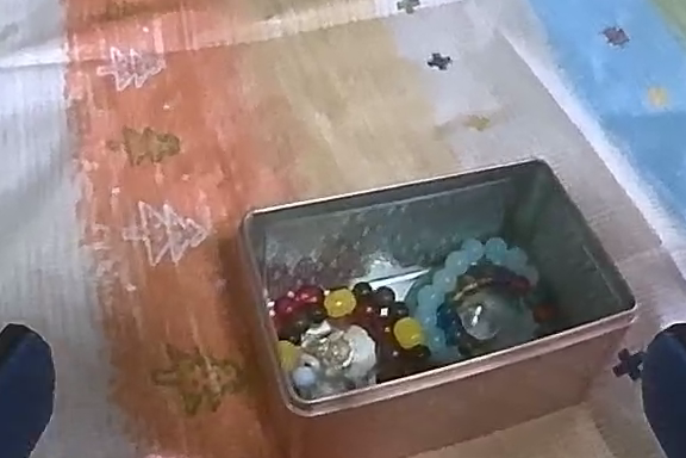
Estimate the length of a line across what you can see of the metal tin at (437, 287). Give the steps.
Actual size ≈ 11.1 cm
Opposite edges: (419, 181), (464, 438)
Apparent size = √((464 − 419)² + (438 − 181)²) = 261 px
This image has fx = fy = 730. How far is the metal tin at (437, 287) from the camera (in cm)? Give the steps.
Distance = focal length × actual size / apparent size = 730 × 11.1 / 261 = 31.0 cm
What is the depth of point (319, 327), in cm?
32.1
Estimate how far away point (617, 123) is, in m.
0.438
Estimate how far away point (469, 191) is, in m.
0.323
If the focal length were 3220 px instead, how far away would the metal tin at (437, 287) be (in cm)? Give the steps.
Distance = focal length × actual size / apparent size = 3220 × 11.1 / 261 = 136.9 cm
